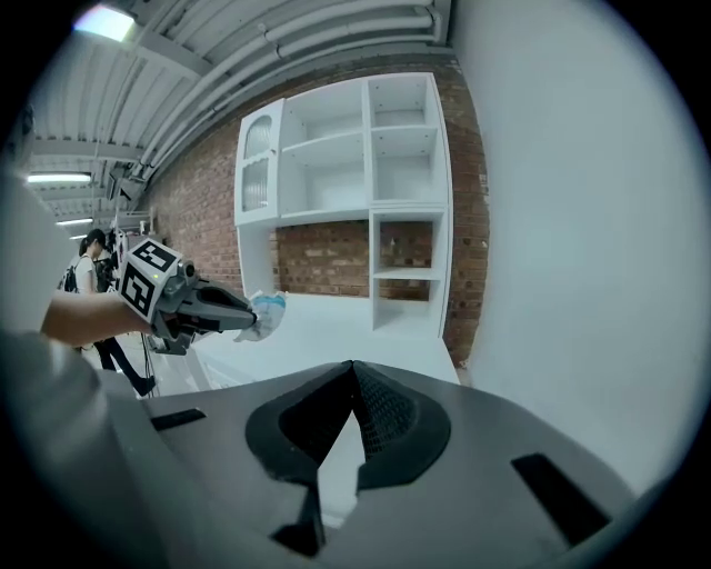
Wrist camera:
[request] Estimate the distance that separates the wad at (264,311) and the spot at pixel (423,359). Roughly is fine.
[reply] About 50 centimeters, straight-line.
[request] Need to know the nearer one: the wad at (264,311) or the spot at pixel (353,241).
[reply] The wad at (264,311) sits closer.
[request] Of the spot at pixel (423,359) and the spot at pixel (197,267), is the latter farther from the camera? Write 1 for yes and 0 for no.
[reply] 1
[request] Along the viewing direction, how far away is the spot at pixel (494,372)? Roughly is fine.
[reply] It's about 60 centimeters away.
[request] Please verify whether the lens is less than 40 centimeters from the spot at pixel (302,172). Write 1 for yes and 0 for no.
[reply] 0
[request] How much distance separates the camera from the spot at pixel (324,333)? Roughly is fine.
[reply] It's 69 centimeters away.
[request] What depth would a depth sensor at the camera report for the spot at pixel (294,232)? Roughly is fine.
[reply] It's about 103 centimeters away.
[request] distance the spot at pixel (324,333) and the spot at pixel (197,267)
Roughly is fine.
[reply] Looks like 177 centimeters.
